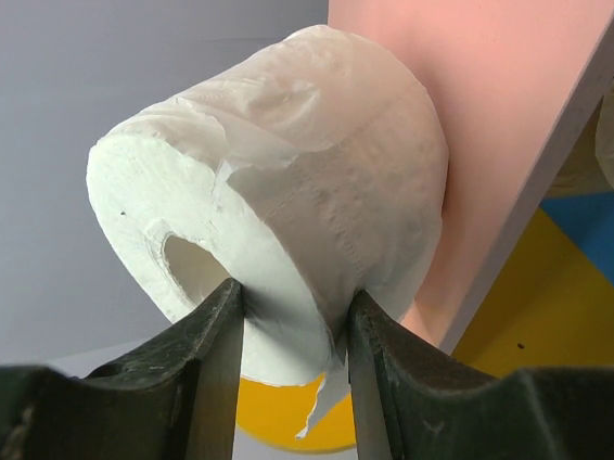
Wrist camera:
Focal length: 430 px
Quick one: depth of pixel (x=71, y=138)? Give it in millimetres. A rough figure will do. 447mm
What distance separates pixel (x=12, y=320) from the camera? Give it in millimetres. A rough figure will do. 575mm
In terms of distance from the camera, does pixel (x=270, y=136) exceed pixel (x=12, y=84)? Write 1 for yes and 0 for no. 0
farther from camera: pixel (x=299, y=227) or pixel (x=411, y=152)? pixel (x=411, y=152)
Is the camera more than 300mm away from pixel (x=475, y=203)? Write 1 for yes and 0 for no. 0
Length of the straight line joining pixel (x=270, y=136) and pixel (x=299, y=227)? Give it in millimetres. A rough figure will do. 26mm
